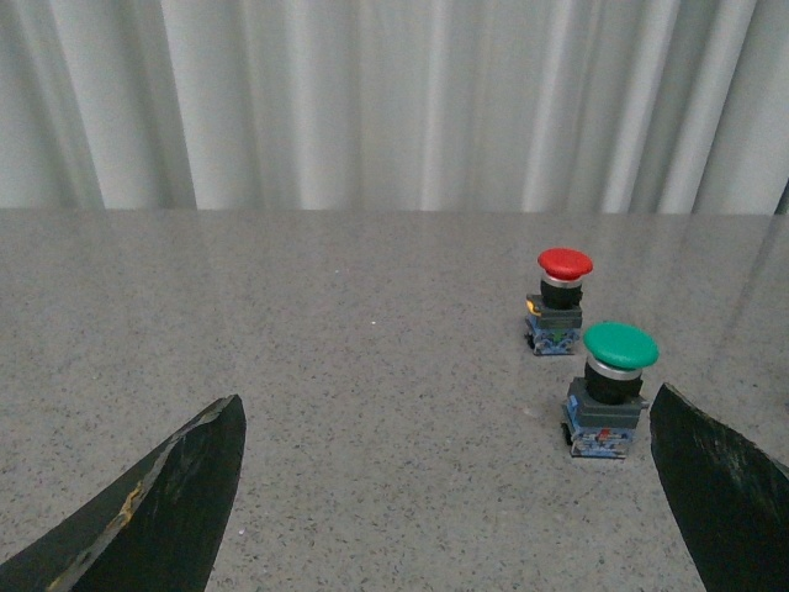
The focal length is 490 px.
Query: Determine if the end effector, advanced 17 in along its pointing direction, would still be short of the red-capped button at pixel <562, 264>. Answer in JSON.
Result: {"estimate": false}
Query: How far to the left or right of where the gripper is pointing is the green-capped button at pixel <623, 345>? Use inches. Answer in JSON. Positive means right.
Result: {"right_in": 4.5}
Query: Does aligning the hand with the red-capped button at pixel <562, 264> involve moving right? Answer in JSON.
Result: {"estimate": true}
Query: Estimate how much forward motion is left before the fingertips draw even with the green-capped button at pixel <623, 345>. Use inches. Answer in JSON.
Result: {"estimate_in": 5.4}
